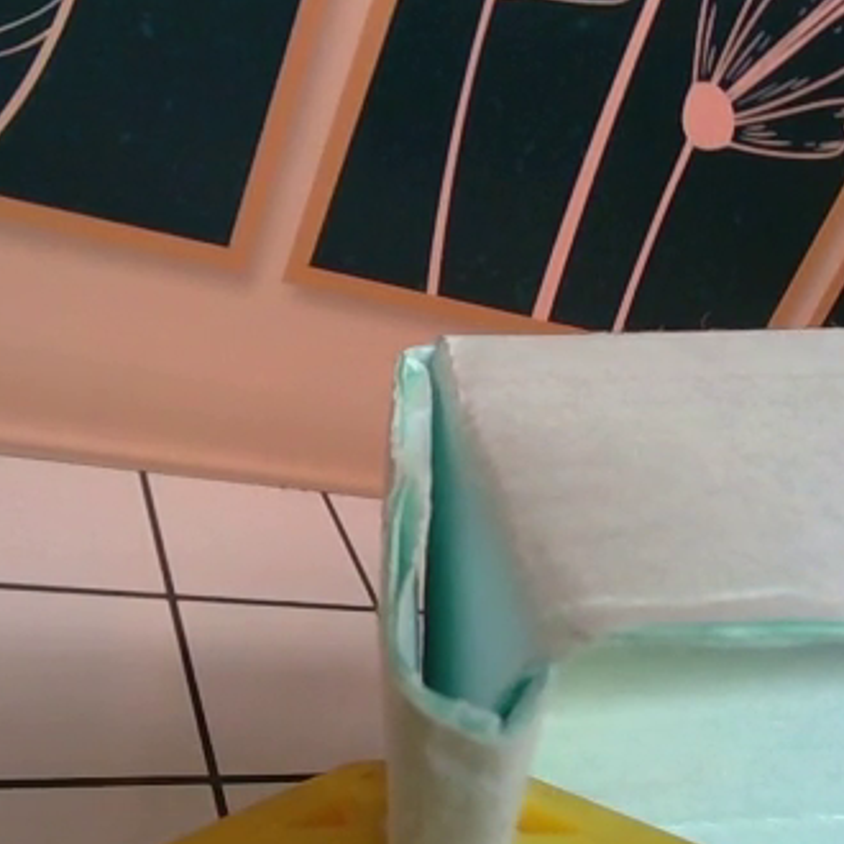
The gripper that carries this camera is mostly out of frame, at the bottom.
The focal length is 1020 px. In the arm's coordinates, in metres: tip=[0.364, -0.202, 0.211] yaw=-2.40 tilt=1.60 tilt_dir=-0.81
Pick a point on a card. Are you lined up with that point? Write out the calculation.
Card: pixel (819, 525)
Spot straight below the gripper: (419, 821)
Error right in the image ≈ 0.005 m
Error up in the image ≈ -0.021 m (measured parallel to the ground, though from here the point appears above the landing spot)
Image right, in the arm's axes = (cos(yaw), sin(yaw)) = (cos(-2.40), sin(-2.40)) = (-0.737, -0.675)
Image up, in the arm's axes = (-sin(yaw), cos(yaw)) = (0.675, -0.737)
Move = error right × image right + error up × image up = 0.005 × (-0.737, -0.675) + (-0.021) × (0.675, -0.737) = (-0.018, 0.012) m
Target = tip + move = (0.364, -0.202) + (-0.018, 0.012) = (0.346, -0.190) m
Distance to move = √((-0.018)² + 0.012²) = 0.022 m
Lined up (within 0.02 m)? 0.022 ≥ 0.02, so no
